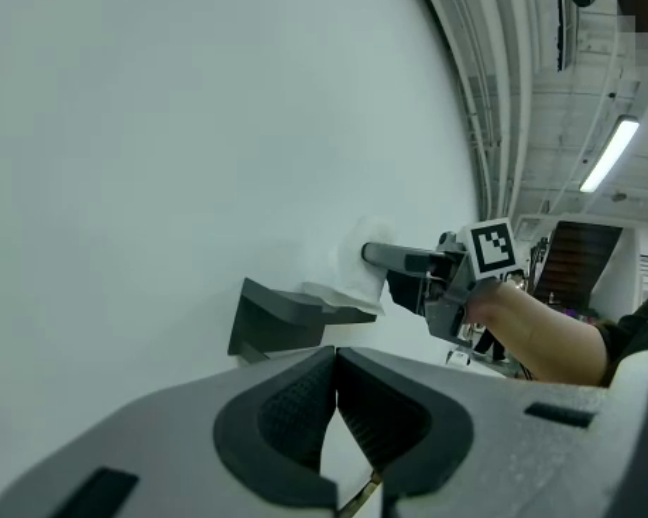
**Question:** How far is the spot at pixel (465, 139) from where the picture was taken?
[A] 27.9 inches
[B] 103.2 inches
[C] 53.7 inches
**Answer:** C

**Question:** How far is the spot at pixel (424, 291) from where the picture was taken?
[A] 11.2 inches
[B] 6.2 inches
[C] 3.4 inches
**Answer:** A

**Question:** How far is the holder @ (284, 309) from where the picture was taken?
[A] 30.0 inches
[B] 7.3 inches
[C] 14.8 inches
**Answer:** B

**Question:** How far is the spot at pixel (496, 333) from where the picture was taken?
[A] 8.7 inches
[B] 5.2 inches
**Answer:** A

